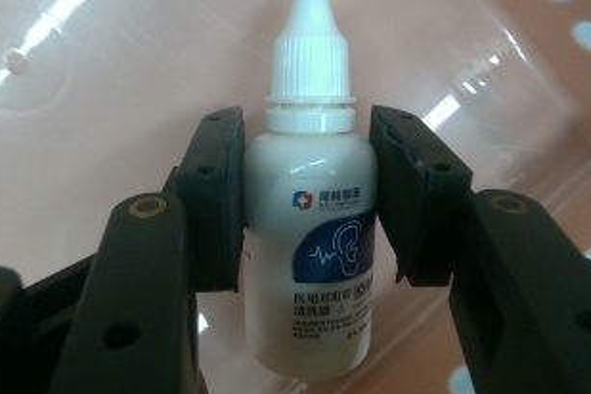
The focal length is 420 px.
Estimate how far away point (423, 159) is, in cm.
7.3
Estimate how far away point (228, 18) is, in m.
0.103
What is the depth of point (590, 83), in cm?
10.0
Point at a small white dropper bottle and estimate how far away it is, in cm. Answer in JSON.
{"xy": [310, 226], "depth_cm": 8.2}
